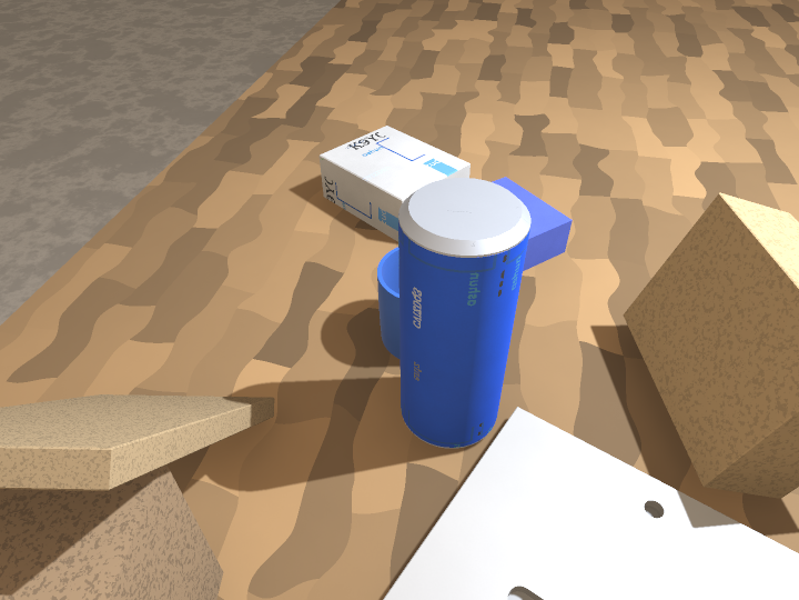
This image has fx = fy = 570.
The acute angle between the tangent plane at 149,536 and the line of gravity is 0°.
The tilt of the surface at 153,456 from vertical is 0°.
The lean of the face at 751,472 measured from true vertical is 0°.
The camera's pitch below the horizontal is 42°.
